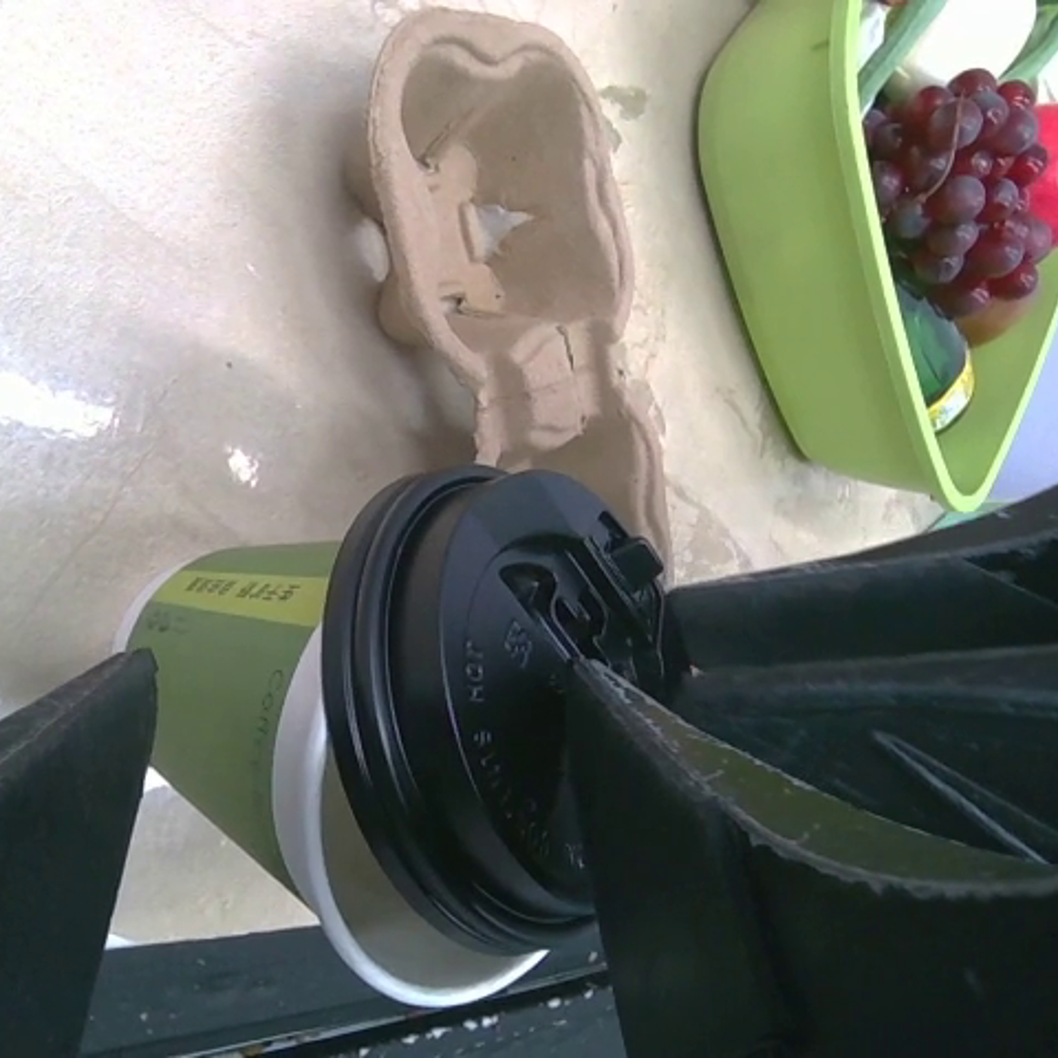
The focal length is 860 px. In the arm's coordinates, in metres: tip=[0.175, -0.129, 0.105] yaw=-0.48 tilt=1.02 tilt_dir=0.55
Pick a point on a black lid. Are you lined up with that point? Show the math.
Black lid: pixel (481, 578)
Spot straight below the gripper: (357, 677)
Offset right in the picture ≈ 0.010 m
Offset up in the picture ≈ 0.018 m
Picture right, in the arm's axes = (cos(yaw), sin(yaw)) = (cos(-0.48), sin(-0.48)) = (0.887, -0.462)
Picture up, in the arm's axes = (-sin(yaw), cos(yaw)) = (0.462, 0.887)
Move = offset right × picture right + offset up × picture up = 0.010 × (0.887, -0.462) + 0.018 × (0.462, 0.887) = (0.017, 0.011) m
Target = tip + move = (0.175, -0.129) + (0.017, 0.011) = (0.192, -0.118) m
Distance to move = √(0.017² + 0.011²) = 0.02025 m
Lined up (within 0.02 m)? 0.02025 ≥ 0.02, so no
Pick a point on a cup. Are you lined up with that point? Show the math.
Cup: pixel (362, 684)
Spot straight below the gripper: (357, 677)
Offset right in the picture ≈ -0.013 m
Offset up in the picture ≈ 0.002 m
Picture right, in the arm's axes = (cos(yaw), sin(yaw)) = (cos(-0.48), sin(-0.48)) = (0.887, -0.462)
Picture up, in the arm's axes = (-sin(yaw), cos(yaw)) = (0.462, 0.887)
Move = offset right × picture right + offset up × picture up = -0.013 × (0.887, -0.462) + 0.002 × (0.462, 0.887) = (-0.011, 0.008) m
Target = tip + move = (0.175, -0.129) + (-0.011, 0.008) = (0.164, -0.121) m
Distance to move = √((-0.011)² + 0.008²) = 0.014 m
Lined up (within 0.02 m)? 0.014 < 0.02, so yes
